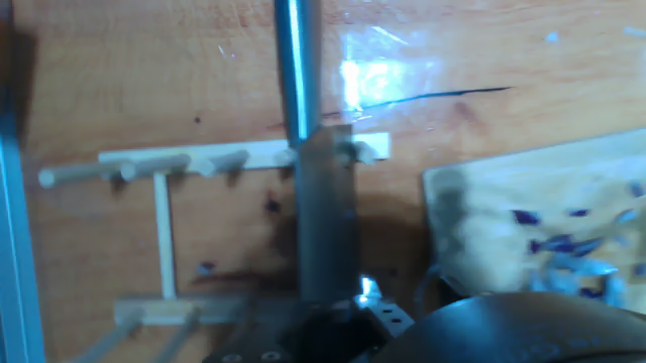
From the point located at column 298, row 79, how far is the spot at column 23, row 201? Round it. 26 centimetres.
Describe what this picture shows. A blurry view from above of a wooden surface with a pale wooden rack with pegs, a long metallic bar-like object over it, part of a dark gripper at the bottom, and a light panel with dark blue marks on the right.
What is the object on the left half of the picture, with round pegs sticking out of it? A pale wooden rack
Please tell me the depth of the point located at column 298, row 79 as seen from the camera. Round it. 25 centimetres.
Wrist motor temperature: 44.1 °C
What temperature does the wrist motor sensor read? The wrist motor temperature reads 44.1 °C.
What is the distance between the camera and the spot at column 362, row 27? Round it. 34 centimetres.
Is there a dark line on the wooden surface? Yes, there is a dark line on the wooden surface.
